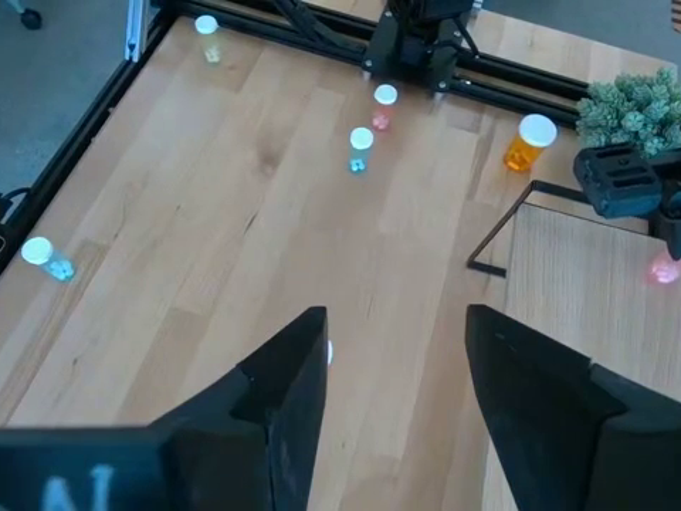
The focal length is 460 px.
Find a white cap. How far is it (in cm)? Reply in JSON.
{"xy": [536, 127], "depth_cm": 56.1}
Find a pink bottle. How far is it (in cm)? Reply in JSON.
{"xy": [666, 268], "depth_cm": 38.1}
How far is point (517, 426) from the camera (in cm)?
8.3
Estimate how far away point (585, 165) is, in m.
0.295
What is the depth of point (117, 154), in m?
0.575
